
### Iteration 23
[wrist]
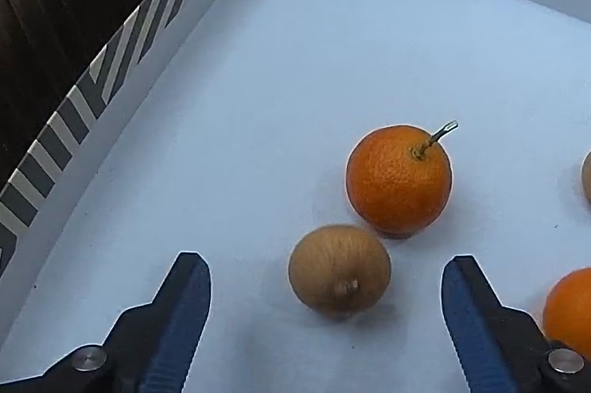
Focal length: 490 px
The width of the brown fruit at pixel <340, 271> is 2.5 centimetres.

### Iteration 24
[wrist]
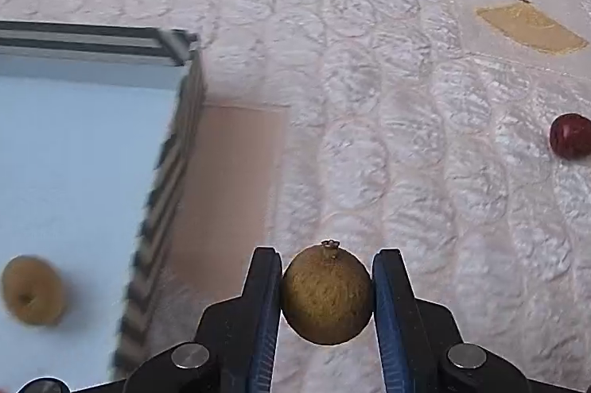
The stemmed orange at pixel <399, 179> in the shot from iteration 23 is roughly 3.1 centimetres across.
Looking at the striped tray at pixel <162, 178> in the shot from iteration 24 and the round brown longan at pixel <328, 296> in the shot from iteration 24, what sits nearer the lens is the round brown longan.
